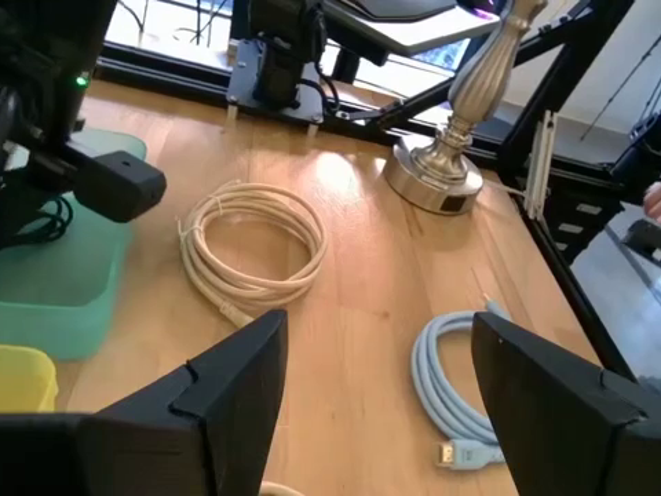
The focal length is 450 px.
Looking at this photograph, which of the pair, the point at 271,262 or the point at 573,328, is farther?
the point at 573,328

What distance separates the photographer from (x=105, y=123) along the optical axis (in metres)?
0.50

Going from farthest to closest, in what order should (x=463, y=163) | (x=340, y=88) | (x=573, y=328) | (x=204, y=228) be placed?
1. (x=340, y=88)
2. (x=463, y=163)
3. (x=573, y=328)
4. (x=204, y=228)

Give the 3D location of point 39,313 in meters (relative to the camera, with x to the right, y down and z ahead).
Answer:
(-0.168, 0.038, 0.257)

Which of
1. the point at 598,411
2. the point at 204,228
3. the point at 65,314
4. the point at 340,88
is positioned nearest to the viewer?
the point at 598,411

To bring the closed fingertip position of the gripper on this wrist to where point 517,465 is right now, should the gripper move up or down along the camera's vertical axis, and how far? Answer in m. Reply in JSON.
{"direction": "down", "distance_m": 0.021}

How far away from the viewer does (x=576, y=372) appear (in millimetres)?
72

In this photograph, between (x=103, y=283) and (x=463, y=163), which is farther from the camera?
(x=463, y=163)

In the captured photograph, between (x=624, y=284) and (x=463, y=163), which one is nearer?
(x=463, y=163)

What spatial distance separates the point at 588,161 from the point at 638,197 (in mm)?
102

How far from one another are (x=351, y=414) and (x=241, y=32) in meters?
0.66

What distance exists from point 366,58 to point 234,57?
297 millimetres

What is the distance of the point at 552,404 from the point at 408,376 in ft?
1.03

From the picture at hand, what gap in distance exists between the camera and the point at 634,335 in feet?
6.10

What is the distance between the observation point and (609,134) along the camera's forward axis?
11.285 ft

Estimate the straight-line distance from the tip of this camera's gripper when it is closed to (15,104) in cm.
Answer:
24.1

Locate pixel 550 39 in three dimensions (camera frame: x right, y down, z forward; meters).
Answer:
(0.278, -0.265, 0.559)

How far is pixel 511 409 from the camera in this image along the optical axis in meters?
0.09

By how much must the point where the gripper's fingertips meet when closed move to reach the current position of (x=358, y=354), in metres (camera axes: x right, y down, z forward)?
(0.012, 0.070, 0.267)

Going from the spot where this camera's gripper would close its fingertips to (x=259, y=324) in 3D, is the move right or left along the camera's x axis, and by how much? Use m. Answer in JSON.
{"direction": "left", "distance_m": 0.027}

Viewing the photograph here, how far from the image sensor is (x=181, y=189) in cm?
46.0

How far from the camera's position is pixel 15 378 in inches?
9.38

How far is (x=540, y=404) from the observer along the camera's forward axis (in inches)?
2.96

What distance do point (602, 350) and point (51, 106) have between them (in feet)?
1.74

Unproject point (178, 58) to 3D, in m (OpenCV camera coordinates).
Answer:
(-0.210, -0.261, 0.616)

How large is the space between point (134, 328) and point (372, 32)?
70.8 cm

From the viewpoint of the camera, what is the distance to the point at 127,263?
373 mm
